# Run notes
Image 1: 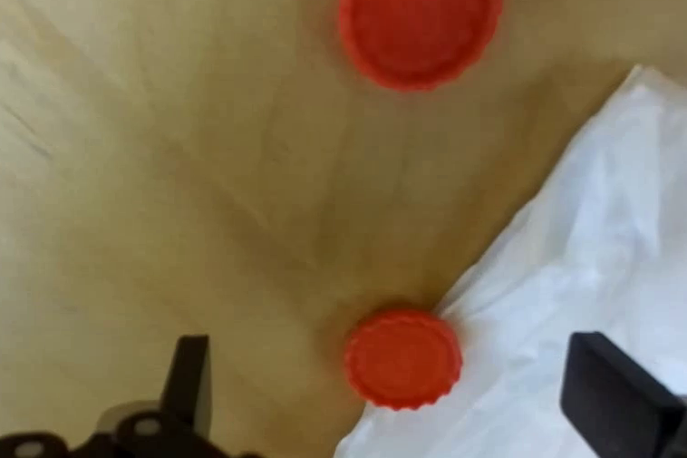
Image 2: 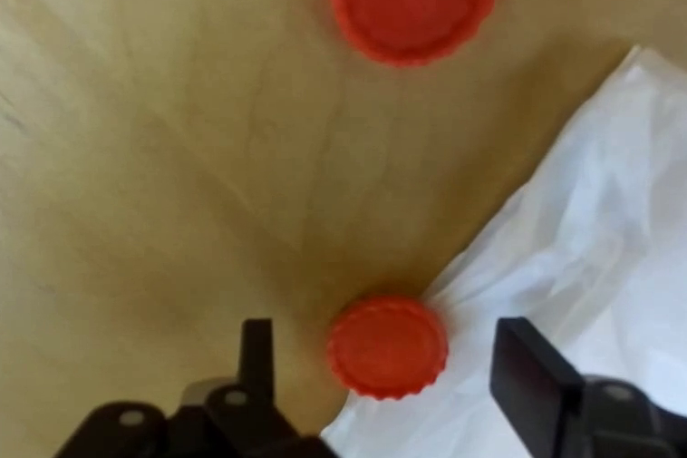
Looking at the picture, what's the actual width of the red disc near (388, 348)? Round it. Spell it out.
three centimetres
